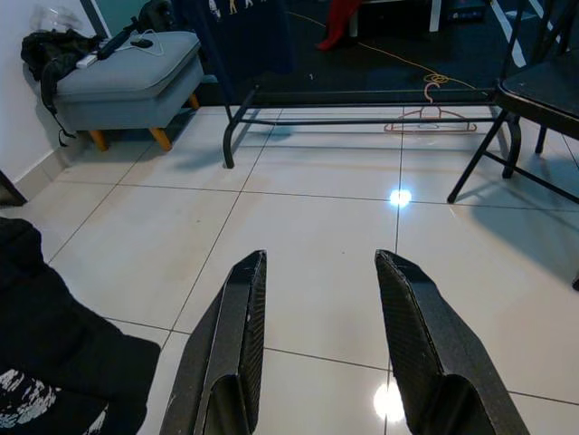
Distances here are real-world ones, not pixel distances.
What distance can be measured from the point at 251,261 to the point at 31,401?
0.347 meters

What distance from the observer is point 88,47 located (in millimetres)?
1441

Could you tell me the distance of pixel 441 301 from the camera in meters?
0.084

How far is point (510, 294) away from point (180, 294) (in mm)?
839

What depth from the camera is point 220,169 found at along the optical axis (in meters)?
1.381

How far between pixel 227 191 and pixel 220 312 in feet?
4.035

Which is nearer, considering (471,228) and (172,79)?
(471,228)

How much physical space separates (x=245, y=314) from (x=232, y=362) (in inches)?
0.46

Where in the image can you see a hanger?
(433, 112)

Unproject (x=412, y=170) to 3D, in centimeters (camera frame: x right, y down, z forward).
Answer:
(41.4, -14.4, 123.7)

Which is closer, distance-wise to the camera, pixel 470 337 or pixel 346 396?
pixel 470 337

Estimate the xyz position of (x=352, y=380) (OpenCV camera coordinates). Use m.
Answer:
(0.138, 0.364, 0.808)

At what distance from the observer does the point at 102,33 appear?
1.663 metres

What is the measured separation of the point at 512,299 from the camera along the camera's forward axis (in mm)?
873

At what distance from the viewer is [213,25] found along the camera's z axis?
3.533 feet

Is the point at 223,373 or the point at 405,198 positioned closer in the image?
the point at 223,373

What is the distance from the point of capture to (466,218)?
1.060m

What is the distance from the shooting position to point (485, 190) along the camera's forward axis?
1.127 m
